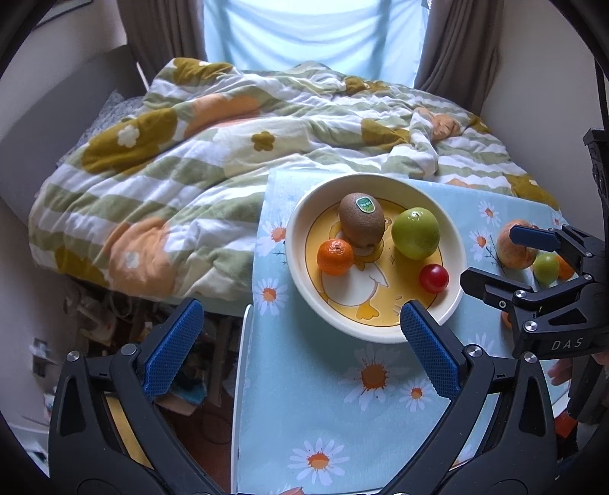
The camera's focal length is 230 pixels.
Say which is more distant from the camera: the point at [447, 262] or the point at [416, 396]. Answer: point at [447, 262]
depth from camera for the tomato at [433, 278]
Use cm. Answer: 21
Tell me which of the point at [338, 78] and the plate at [301, 213] is more distant from the lens. Answer: point at [338, 78]
Tell me how far into the scene the point at [399, 339] sits, measured from the camera. Use cm. Answer: 17
Estimate the distance from the camera to the point at [359, 225]. Use cm. Answer: 23
please estimate depth for the point at [464, 227]
Use cm. Answer: 28
How far away from the viewer does the point at [424, 260] sit, in cm? Answer: 24
